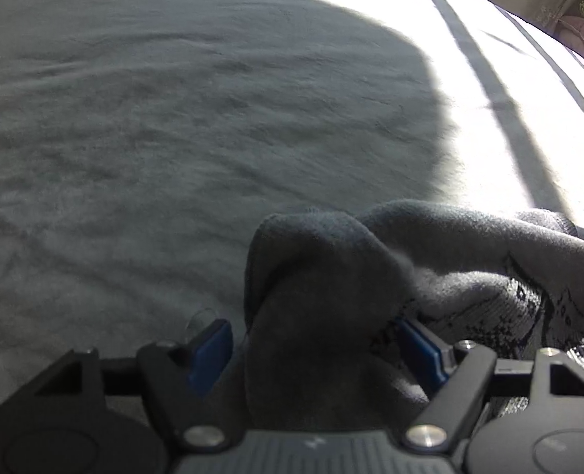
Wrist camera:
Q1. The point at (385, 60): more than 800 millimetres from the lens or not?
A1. No

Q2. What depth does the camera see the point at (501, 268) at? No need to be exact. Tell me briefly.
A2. The point at (501, 268) sits about 198 millimetres away.

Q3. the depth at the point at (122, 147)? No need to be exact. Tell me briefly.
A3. Maybe 237 millimetres.

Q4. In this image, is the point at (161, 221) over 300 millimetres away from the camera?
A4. No

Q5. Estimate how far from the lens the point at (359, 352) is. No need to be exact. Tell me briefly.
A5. Roughly 168 millimetres from the viewpoint.

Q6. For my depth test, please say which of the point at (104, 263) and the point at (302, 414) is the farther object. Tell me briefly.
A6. The more distant is the point at (104, 263).

